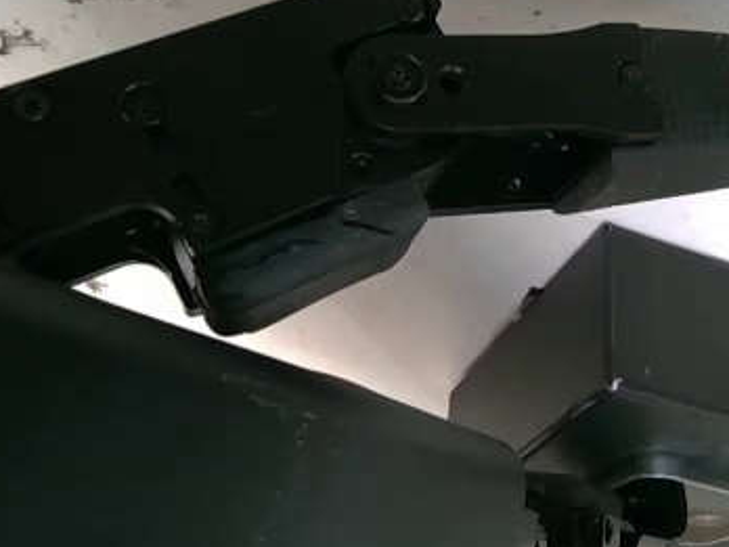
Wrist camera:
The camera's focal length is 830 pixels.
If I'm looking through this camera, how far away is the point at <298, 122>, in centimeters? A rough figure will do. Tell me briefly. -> The camera is separated from the point at <298, 122> by 8 cm.
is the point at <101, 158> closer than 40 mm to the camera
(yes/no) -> No
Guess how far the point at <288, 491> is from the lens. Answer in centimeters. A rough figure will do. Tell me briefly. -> Looking through the camera, the point at <288, 491> is about 7 cm away.
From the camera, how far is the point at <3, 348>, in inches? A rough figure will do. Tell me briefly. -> Relative to the camera, the point at <3, 348> sits at a depth of 2 in.
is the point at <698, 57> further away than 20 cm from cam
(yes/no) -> No
